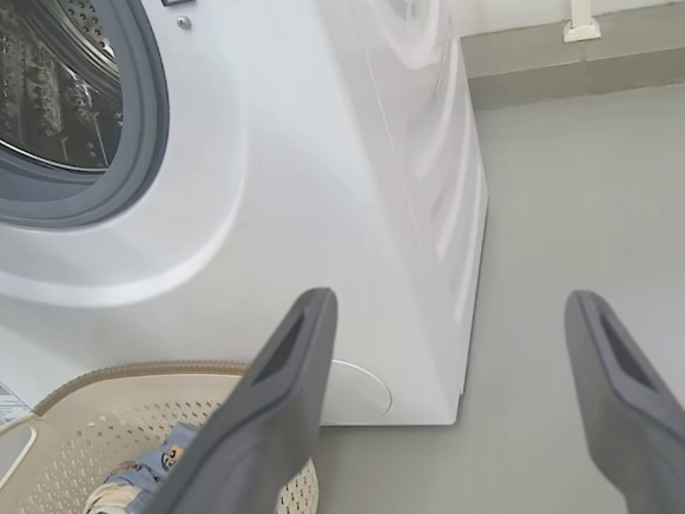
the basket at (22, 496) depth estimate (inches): 23.4
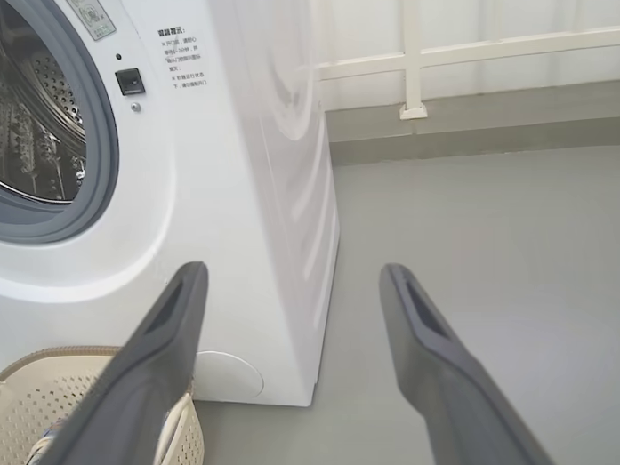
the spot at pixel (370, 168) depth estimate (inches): 47.6
